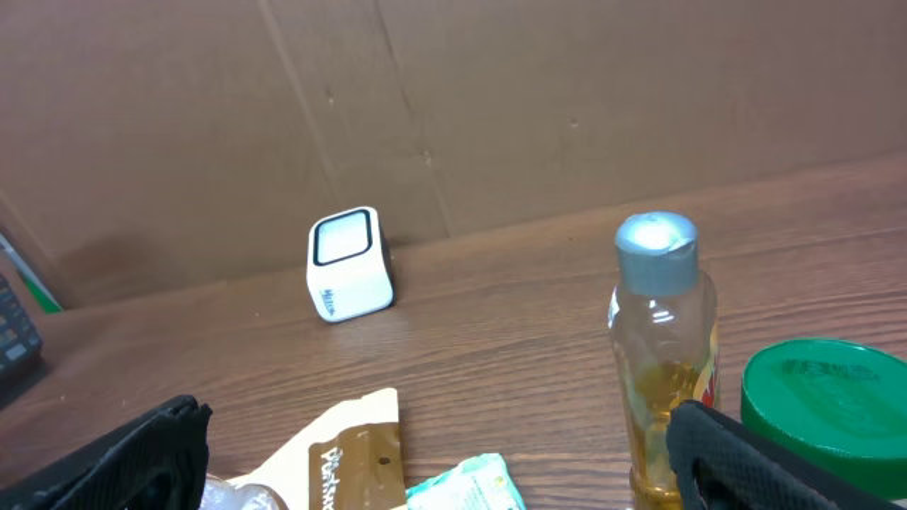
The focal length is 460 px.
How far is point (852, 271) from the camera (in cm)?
36.0
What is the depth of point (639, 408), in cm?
20.4
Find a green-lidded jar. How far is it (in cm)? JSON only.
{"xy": [831, 404], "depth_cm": 18.4}
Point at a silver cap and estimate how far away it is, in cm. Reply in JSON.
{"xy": [658, 257], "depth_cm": 17.6}
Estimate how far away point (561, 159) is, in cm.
57.7
